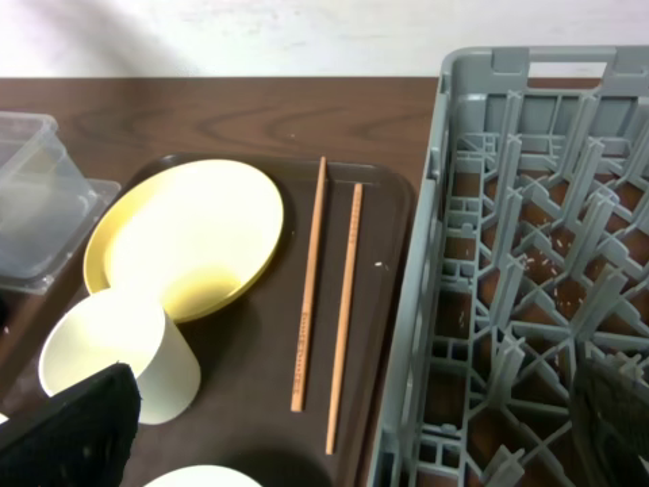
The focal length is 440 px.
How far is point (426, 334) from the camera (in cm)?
27.8
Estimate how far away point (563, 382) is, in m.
0.281
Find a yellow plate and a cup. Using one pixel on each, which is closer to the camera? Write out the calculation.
Yellow plate: at (181, 244), depth ≈ 41.1 cm
Cup: at (119, 329), depth ≈ 28.5 cm
Comparison: 28.5 < 41.1
Answer: cup
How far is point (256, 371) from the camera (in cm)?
32.5
